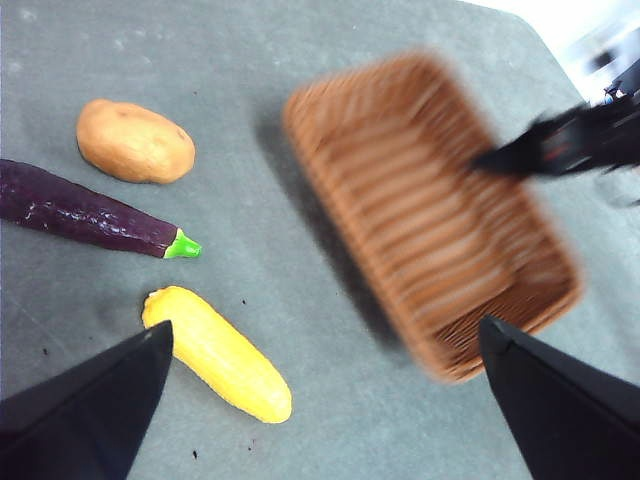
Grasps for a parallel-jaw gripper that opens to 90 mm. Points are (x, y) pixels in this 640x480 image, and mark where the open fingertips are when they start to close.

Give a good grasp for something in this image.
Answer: [[153, 195], [190, 133]]

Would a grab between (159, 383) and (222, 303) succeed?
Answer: Yes

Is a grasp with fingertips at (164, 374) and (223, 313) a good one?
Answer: Yes

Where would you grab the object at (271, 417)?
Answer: [[180, 406], [250, 324]]

